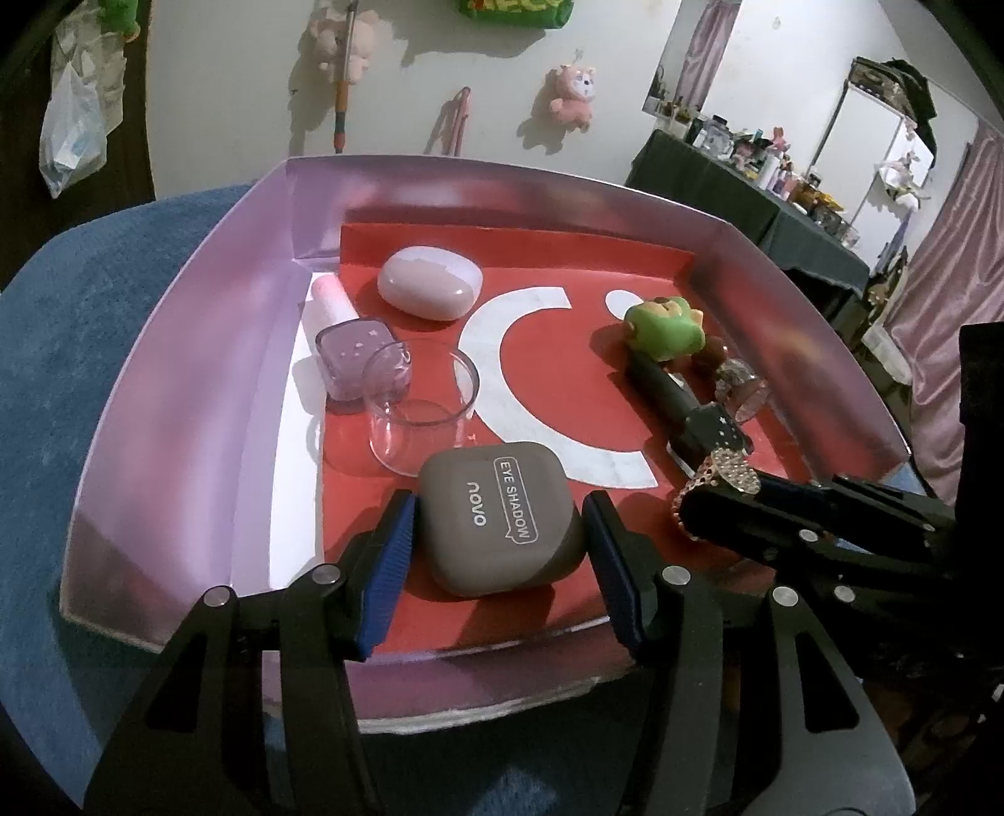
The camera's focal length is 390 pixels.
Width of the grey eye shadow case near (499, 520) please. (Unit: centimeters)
5

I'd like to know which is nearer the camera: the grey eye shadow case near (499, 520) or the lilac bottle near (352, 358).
grey eye shadow case

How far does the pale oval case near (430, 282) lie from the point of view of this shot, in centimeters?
18

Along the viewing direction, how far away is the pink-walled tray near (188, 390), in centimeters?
9

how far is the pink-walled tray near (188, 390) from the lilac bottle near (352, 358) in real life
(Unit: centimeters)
7

